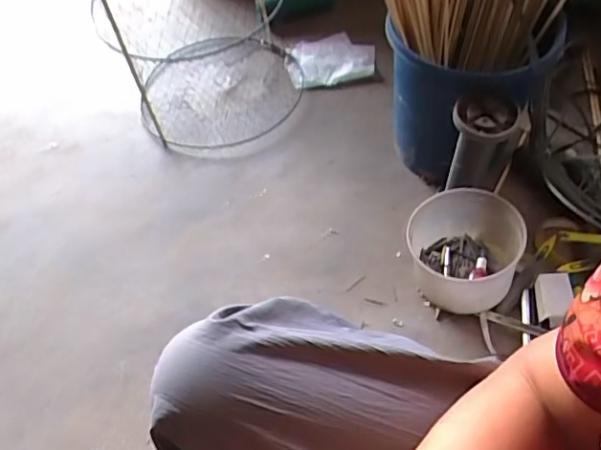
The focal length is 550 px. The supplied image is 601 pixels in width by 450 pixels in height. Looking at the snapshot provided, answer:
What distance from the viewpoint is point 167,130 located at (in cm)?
104.9

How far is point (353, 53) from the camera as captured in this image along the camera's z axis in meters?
1.19

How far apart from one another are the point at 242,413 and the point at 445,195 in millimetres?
550

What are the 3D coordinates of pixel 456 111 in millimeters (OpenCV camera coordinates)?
(220, -161, 781)

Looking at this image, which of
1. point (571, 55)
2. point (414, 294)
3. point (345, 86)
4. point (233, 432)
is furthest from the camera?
point (345, 86)

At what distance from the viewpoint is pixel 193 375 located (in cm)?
37.3

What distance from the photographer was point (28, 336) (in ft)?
2.85

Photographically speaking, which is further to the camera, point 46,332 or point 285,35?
point 285,35

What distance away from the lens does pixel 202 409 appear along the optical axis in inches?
14.46

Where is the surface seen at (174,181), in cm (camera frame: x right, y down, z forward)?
(-23.3, -8.1, 102.4)

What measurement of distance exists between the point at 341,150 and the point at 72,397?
24.52 inches

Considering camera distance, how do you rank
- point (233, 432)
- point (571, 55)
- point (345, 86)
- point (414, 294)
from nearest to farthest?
point (233, 432) → point (414, 294) → point (571, 55) → point (345, 86)

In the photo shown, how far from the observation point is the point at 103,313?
0.87m

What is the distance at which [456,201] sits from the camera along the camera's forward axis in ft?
2.77

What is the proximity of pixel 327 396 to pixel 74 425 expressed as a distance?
556mm

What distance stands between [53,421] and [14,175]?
0.49 meters

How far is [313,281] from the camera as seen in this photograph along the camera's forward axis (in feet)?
2.84

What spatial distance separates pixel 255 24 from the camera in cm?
111.8

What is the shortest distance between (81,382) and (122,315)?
0.11 meters

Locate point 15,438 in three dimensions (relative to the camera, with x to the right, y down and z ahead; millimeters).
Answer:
(-401, 300, 778)

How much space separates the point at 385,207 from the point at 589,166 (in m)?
0.34

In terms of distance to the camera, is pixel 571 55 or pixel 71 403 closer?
pixel 71 403

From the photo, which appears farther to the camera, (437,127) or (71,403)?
(437,127)
